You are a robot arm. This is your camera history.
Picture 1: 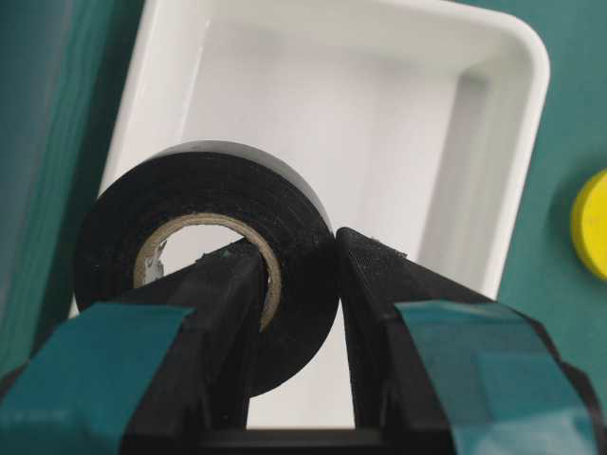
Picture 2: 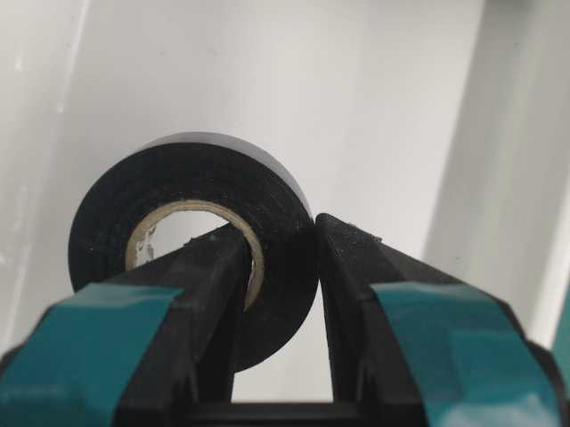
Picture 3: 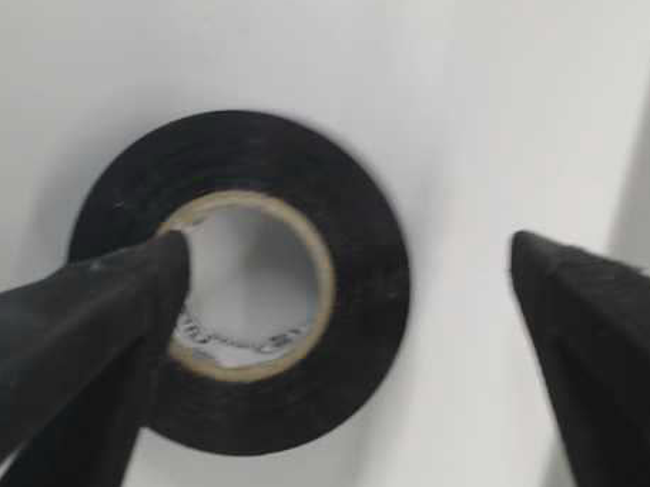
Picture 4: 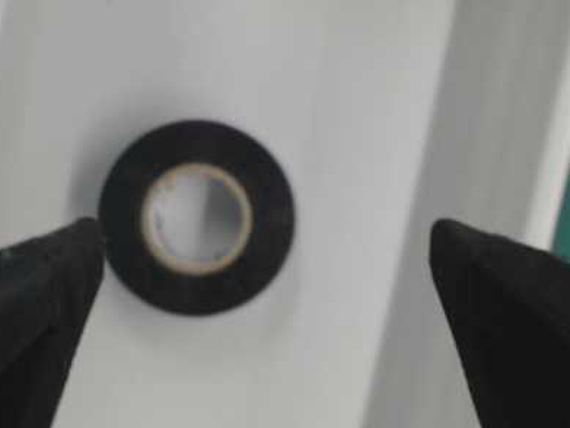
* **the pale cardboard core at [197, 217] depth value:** 32.8 centimeters.
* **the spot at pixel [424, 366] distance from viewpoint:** 32.8 centimeters.
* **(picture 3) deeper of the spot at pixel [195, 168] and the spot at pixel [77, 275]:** The spot at pixel [195, 168].
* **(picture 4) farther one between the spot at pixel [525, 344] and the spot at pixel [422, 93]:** The spot at pixel [422, 93].
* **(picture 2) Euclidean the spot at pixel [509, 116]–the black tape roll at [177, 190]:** 15.0 centimeters.
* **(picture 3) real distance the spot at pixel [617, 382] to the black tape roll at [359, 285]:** 6.4 centimeters.
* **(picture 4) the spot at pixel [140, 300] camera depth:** 31.5 centimeters.
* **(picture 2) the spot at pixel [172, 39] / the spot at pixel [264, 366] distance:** 14.0 centimeters.
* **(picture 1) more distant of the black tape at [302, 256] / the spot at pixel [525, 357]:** The black tape at [302, 256].
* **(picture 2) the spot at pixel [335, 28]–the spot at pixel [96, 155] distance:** 11.1 centimeters.
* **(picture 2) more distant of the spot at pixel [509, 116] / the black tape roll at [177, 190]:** The spot at pixel [509, 116].
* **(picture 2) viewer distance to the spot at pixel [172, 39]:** 23.4 centimeters.
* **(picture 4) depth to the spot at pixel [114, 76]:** 33.3 centimeters.
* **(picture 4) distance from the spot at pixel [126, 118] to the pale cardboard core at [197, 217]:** 4.5 centimeters.
